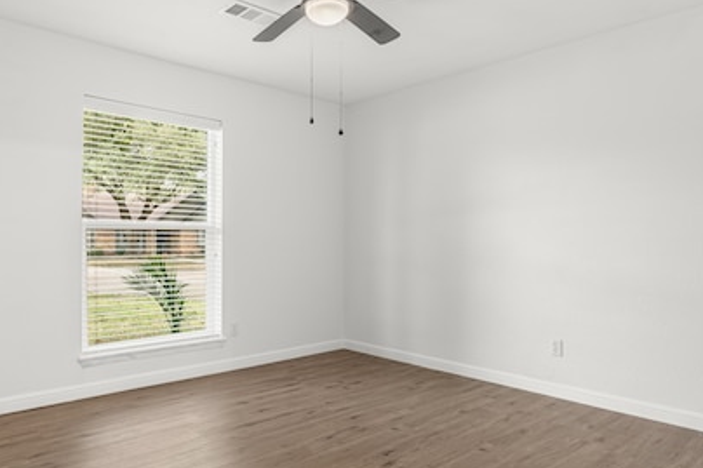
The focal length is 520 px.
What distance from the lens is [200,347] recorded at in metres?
4.51

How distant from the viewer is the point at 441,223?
5.11 metres

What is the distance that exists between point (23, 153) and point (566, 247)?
4.15 meters

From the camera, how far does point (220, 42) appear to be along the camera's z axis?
4.01m

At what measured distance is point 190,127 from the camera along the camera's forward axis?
4.56m

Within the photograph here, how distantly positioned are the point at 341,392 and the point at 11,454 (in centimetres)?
238

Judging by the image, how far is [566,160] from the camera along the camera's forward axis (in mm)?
4338

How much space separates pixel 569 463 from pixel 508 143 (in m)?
2.66

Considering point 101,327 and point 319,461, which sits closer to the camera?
point 319,461

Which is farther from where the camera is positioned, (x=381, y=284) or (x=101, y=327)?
(x=381, y=284)

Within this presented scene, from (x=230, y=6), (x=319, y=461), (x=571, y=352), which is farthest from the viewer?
(x=571, y=352)

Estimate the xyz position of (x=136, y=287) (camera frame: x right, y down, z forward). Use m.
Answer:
(-1.82, 0.46, 4.17)

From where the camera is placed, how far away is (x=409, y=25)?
152 inches

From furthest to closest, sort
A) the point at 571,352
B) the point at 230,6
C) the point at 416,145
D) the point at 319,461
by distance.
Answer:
the point at 416,145
the point at 571,352
the point at 230,6
the point at 319,461

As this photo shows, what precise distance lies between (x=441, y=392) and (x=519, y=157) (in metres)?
2.07

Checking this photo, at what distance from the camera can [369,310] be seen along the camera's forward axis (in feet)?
18.6

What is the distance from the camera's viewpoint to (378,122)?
18.5 feet

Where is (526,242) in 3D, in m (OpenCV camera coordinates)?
(1.43, 0.09, 4.54)

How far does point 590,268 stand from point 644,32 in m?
1.69

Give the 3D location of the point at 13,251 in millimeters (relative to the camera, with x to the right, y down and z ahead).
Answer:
(-2392, 122, 3397)

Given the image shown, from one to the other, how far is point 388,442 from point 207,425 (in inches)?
46.6

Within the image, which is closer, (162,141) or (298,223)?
(162,141)

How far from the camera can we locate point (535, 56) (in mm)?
4518
